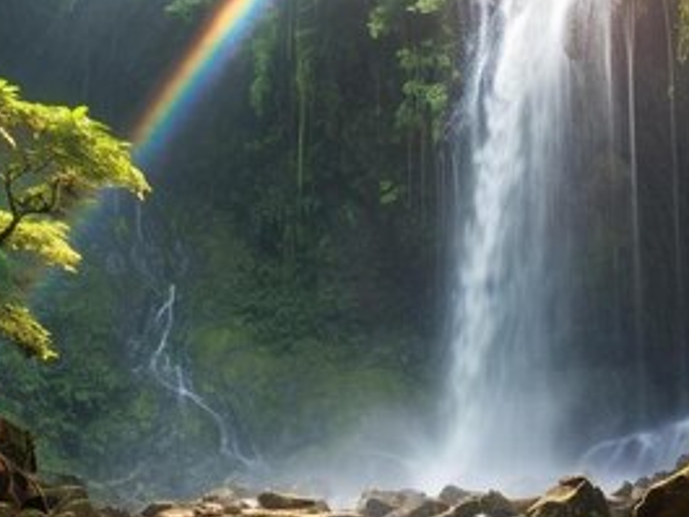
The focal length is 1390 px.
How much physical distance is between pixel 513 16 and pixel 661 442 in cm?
764

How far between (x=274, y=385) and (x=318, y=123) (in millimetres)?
5829

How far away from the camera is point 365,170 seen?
29.9 metres

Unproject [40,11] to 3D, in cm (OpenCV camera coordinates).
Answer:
(-767, -622, 3571)

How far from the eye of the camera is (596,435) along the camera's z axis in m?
22.6

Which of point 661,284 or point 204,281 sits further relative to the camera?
point 204,281

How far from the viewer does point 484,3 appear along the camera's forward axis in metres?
25.0

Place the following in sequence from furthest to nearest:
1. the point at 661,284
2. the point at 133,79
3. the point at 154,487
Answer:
the point at 133,79 → the point at 154,487 → the point at 661,284

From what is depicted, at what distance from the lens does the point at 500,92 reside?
2319cm

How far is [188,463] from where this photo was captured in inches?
1145

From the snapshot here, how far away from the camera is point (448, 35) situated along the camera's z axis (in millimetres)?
26477

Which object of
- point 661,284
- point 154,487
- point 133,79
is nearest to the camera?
point 661,284

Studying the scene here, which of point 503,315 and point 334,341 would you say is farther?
point 334,341

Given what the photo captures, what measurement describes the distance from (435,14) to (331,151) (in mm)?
4623

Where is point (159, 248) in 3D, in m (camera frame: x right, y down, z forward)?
(-4.28, -0.23, 32.52)

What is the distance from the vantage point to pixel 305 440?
95.0 ft

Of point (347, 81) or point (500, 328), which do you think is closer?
point (500, 328)

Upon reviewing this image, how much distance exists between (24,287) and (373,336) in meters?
11.7

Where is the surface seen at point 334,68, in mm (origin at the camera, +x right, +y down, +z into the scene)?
(-215, -4083, 30148)

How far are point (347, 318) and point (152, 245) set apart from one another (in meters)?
5.42

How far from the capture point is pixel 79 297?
31708mm

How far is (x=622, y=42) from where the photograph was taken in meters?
20.4

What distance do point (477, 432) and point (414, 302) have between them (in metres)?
5.22
